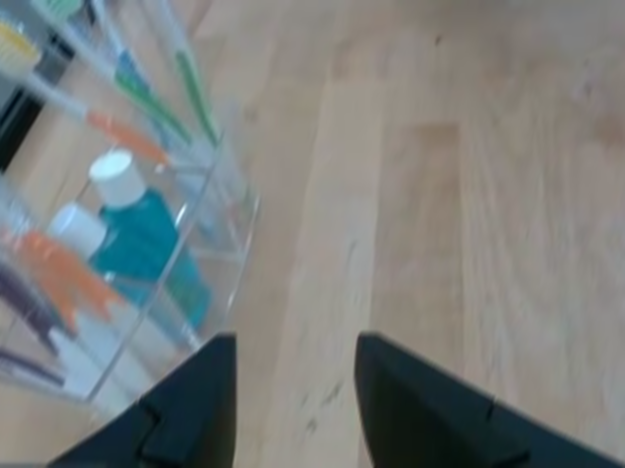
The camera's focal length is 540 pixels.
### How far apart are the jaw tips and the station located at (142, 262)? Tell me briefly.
Approximately 16.5 centimetres.

